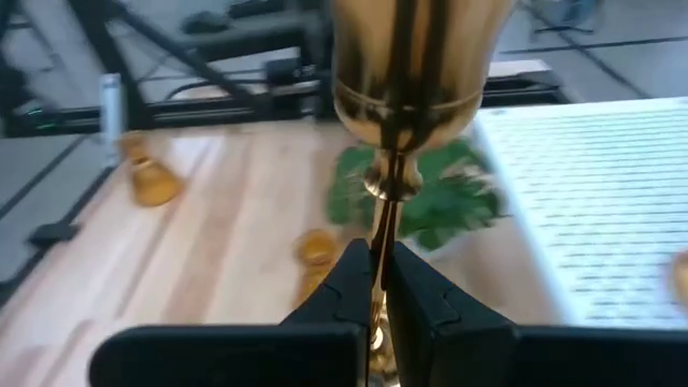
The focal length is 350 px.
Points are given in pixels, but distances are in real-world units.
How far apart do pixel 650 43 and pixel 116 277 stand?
3.693 metres

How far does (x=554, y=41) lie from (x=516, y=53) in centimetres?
39.7

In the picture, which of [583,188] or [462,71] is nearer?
[462,71]

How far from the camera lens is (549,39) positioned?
2855mm

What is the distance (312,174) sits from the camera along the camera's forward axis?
506 mm

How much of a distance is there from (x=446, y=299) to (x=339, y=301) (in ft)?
0.068

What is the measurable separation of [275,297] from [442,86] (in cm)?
33.0

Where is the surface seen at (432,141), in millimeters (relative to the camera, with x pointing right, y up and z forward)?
(20, 12, 78)

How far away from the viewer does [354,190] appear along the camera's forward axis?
355 mm

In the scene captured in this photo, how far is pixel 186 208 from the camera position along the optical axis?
475 mm

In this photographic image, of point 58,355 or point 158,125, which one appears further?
point 158,125

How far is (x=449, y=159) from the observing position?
304 mm

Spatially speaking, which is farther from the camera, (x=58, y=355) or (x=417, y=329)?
(x=58, y=355)

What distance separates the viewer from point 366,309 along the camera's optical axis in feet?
0.212

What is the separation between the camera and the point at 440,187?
28.6 centimetres

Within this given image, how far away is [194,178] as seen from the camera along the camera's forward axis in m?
0.521

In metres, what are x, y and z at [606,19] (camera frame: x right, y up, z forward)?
(2.319, 1.560, 3.078)

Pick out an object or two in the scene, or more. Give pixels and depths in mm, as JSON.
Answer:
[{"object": "cup", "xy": [406, 87], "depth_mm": 70}]
